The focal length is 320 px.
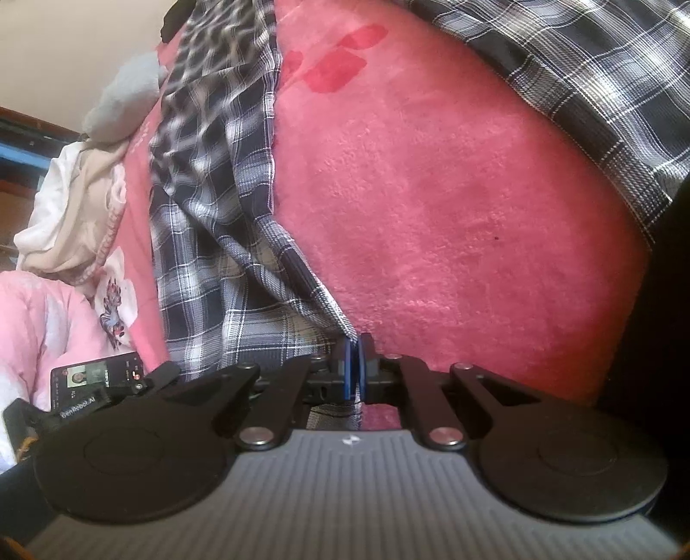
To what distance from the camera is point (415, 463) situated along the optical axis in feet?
0.165

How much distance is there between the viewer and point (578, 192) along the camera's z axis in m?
0.113

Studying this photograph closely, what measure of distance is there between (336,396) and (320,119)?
0.185 metres

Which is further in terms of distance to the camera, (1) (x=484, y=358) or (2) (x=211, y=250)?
(2) (x=211, y=250)

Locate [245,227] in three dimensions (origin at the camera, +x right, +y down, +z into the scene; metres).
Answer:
(-0.074, -0.032, 0.214)

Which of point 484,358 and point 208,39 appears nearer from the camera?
point 484,358

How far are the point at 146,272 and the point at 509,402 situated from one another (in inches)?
15.54

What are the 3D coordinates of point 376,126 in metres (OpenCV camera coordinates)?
(0.015, -0.089, 0.179)

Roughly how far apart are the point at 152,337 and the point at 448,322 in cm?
32.6

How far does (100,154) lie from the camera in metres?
0.430

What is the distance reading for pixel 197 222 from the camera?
0.251 m

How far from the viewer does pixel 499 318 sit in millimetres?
129

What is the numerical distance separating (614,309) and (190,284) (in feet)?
0.895

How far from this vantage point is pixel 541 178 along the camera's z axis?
0.405ft

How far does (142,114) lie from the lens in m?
0.432

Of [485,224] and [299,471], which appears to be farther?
[485,224]

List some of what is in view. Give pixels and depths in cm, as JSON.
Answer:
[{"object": "pink blanket", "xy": [453, 194], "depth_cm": 14.8}, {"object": "grey cushion", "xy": [125, 99], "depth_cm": 40.9}, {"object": "phone", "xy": [95, 377], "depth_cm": 28.3}, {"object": "plaid garment", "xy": [207, 181], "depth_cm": 26.6}]

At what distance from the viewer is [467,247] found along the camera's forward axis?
0.464 feet
